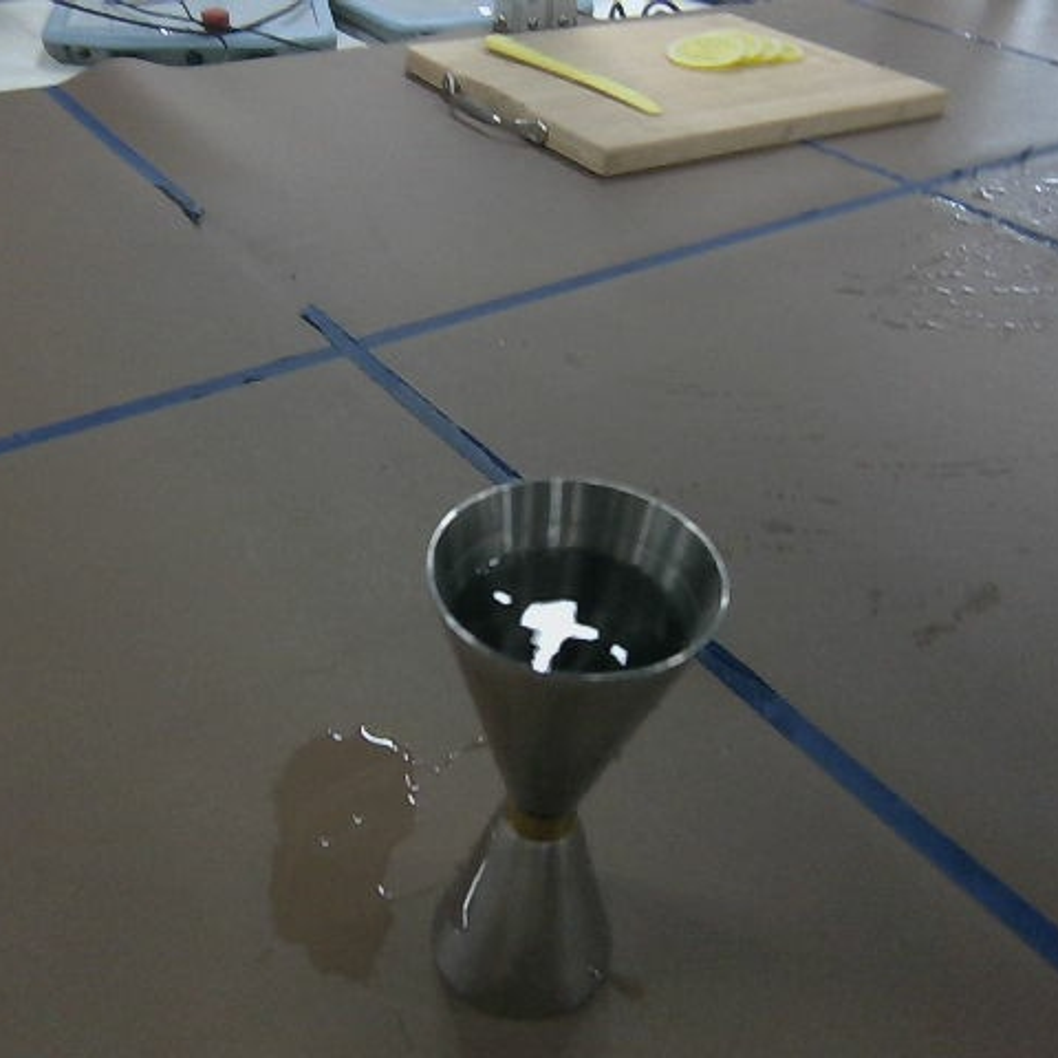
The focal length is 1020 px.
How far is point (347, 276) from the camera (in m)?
0.49
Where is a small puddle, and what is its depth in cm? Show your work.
Location: (333, 847)
Edge pixels: (276, 835), (388, 861)
Size in pixels = sqrt((388 - 276)**2 + (861 - 835)**2) = 115 px
Physical size ~ 2.9 cm
Depth = focal length * physical size / size in pixels = 1020 * 2.9 / 115 = 25.7 cm
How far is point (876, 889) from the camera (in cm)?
25.5
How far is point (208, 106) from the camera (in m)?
0.66
